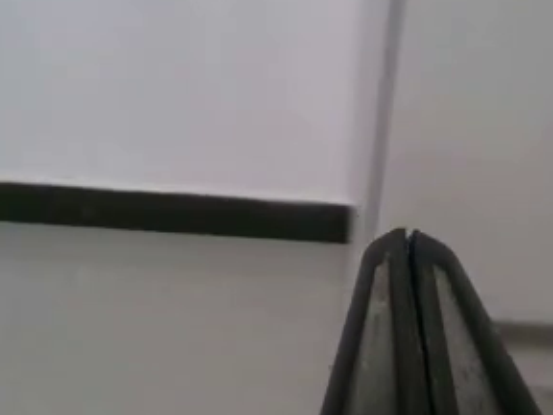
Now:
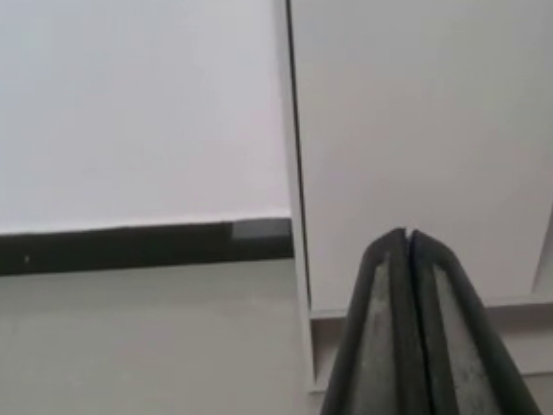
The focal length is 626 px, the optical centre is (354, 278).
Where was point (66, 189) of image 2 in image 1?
[137, 150]
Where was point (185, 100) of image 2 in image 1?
[266, 80]
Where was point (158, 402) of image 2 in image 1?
[203, 370]
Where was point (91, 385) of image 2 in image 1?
[141, 344]
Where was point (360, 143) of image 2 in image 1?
[445, 159]
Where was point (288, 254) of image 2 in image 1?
[346, 241]
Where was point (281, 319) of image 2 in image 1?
[328, 305]
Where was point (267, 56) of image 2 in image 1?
[354, 48]
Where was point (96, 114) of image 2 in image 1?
[178, 82]
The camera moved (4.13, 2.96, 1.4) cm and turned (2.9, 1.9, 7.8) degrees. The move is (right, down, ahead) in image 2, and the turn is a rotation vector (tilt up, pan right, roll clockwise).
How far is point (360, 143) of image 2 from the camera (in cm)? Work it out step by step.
Same point in image 1: (445, 159)
Lens distortion: small
With the camera's turn undone = (445, 159) rotated by (-2.9, -1.9, -7.8) degrees = (409, 182)
Shift in x = 409 - 360 = 49 px
Pixels from centre = 409 - 354 = 55 px
Depth = (focal length * move right - pixels from centre * move ahead) / shift = (626 * 4.13 - 55 * 1.4) / 49 = (2585.38 - 77) / 49 = 2508.38 / 49 = 51.2 cm
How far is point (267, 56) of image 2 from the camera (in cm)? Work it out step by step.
Same point in image 1: (354, 48)
Lens distortion: small
With the camera's turn undone = (354, 48) rotated by (-2.9, -1.9, -7.8) degrees = (305, 86)
Shift in x = 305 - 267 = 38 px
Pixels from centre = 305 - 354 = -49 px
Depth = (focal length * move right - pixels from centre * move ahead) / shift = (626 * 4.13 - (-49) * 1.4) / 38 = (2585.38 - (-68.6)) / 38 = 2653.98 / 38 = 69.8 cm
